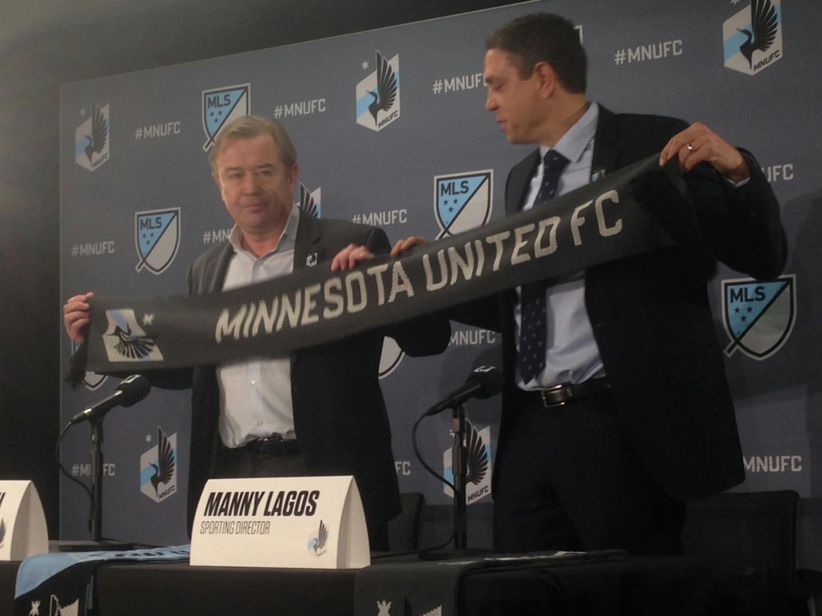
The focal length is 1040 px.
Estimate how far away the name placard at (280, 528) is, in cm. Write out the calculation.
Edges: (192, 524), (366, 524)
True size across the view ≈ 30.2 cm
Apparent size = 366 - 192 = 174 px
Distance = focal length * true size / apparent size = 1040 * 30.2 / 174 = 180.5 cm
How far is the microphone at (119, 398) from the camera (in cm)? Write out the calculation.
Edges: (69, 425), (145, 377)
True size across the view ≈ 27.4 cm
Apparent size = sqrt((145 - 69)^2 + (425 - 377)^2) = 90 px
Distance = focal length * true size / apparent size = 1040 * 27.4 / 90 = 316.6 cm
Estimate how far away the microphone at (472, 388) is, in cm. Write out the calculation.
Edges: (426, 411), (502, 388)
True size across the view ≈ 22.6 cm
Apparent size = sqrt((502 - 426)^2 + (411 - 388)^2) = 79 px
Distance = focal length * true size / apparent size = 1040 * 22.6 / 79 = 297.5 cm
